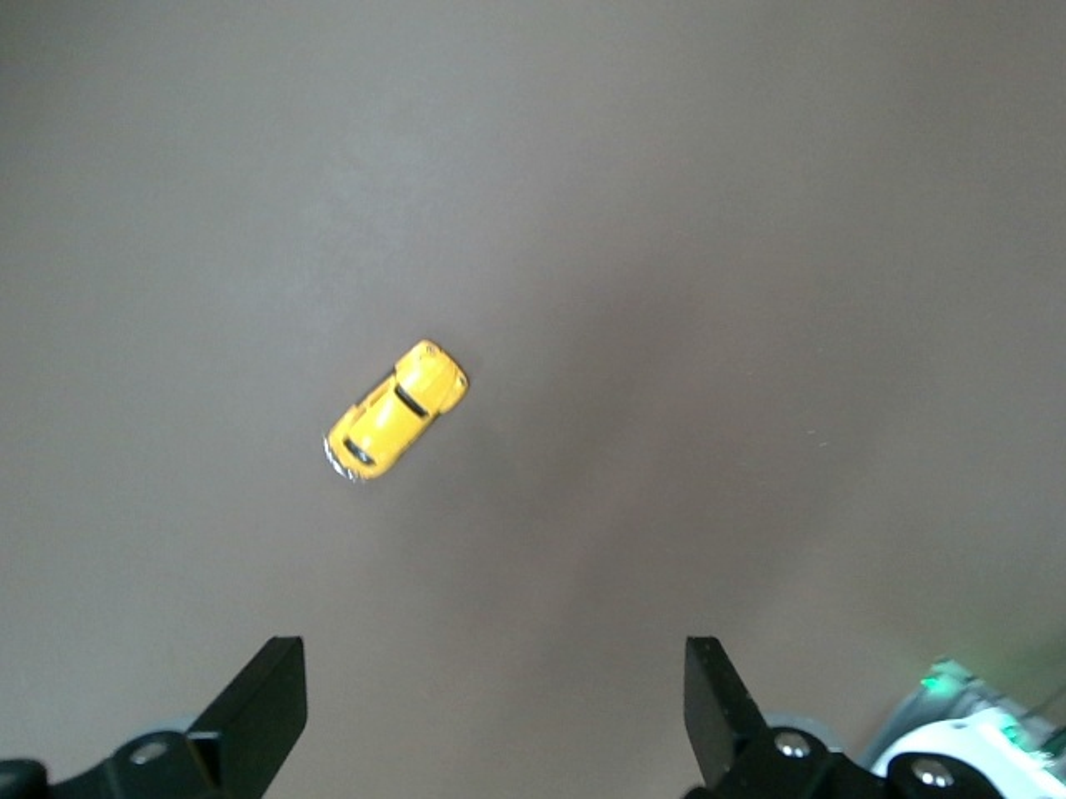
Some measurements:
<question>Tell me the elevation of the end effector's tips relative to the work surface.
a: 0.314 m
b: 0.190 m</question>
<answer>a</answer>
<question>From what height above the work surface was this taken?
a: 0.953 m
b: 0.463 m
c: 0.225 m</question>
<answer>b</answer>
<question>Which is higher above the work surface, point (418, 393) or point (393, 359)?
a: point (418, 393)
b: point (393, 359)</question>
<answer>a</answer>
